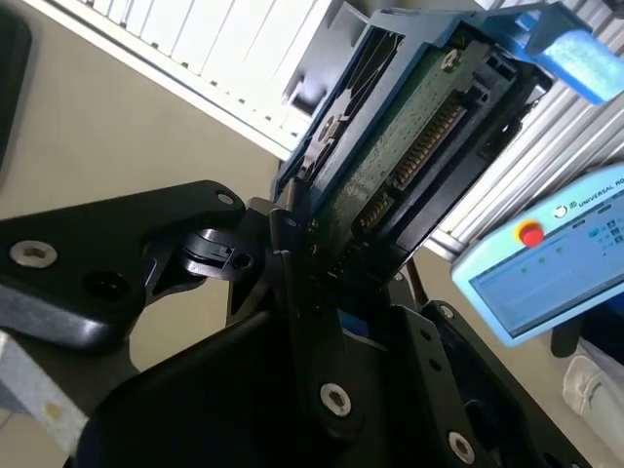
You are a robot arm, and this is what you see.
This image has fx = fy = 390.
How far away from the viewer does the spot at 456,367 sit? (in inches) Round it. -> Somewhere near 4 inches.
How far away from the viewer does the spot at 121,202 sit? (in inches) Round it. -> Somewhere near 4 inches.
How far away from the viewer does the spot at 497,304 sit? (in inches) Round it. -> Somewhere near 24 inches.
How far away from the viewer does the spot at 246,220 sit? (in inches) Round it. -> Somewhere near 5 inches.
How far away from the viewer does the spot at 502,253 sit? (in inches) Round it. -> Somewhere near 22 inches.
